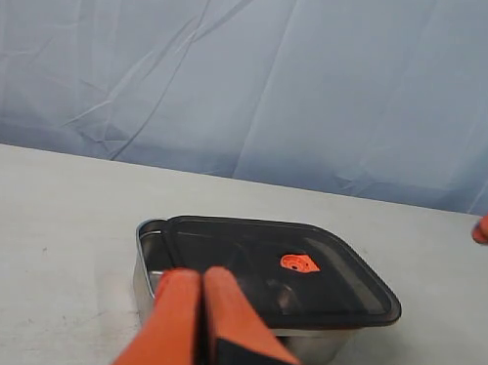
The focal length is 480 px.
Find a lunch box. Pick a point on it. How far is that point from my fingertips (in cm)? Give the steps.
Where the fingertips would meet: pixel (203, 305), depth ≈ 12.0 cm
Lunch box: pixel (147, 264), depth ≈ 43.4 cm
Ahead = object depth − fingertip depth = 43.4 − 12.0 = 31.4 cm
Right of the fingertips ≈ -4.6 cm
Down from the fingertips ≈ 4.7 cm
Distance = √(ahead² + right² + down²) = √(31.4² + (-4.6)² + 4.7²) = 32.1 cm
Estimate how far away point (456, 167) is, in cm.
100.4
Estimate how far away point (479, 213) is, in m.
1.09
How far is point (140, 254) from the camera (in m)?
0.44
